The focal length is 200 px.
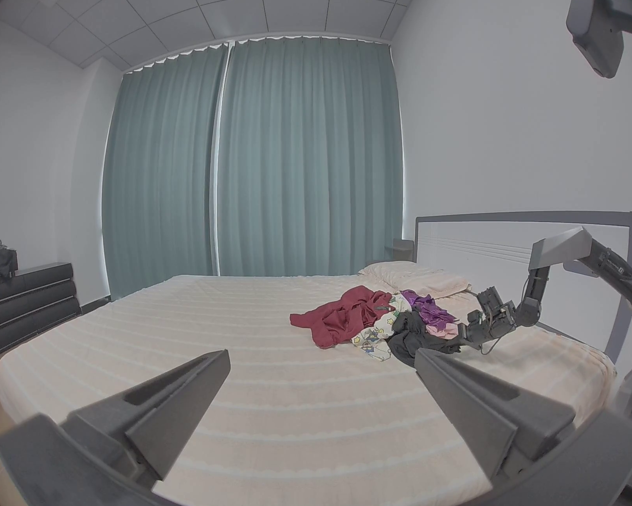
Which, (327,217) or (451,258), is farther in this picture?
(327,217)

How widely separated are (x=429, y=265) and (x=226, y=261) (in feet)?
5.734

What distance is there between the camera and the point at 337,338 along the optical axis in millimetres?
613

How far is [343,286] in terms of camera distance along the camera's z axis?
1.256m

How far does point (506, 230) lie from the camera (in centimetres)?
69.9

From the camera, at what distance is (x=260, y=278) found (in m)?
1.480

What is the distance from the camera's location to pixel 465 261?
98.7 cm

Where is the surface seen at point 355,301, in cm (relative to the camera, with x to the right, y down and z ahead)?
(16.5, 20.0, 81.9)

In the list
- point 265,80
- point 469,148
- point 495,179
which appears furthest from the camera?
point 265,80

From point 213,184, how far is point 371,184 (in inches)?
58.71

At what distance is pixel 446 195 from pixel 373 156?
87.3 centimetres

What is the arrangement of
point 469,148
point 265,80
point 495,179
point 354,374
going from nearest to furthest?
1. point 354,374
2. point 495,179
3. point 469,148
4. point 265,80

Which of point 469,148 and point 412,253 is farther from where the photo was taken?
point 412,253

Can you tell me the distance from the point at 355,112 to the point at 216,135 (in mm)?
1346

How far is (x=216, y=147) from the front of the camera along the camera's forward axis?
1.678 m

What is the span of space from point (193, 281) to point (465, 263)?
1777mm

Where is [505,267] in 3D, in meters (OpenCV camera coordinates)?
(0.862, 0.067, 0.711)

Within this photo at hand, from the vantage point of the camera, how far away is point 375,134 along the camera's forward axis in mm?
1750

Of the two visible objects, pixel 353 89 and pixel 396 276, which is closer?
pixel 396 276

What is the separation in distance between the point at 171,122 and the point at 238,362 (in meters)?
2.353

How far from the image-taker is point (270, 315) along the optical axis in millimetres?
844

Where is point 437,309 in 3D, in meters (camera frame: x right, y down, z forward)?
(0.483, 0.225, 0.715)

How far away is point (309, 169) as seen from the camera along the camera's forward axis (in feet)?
5.786
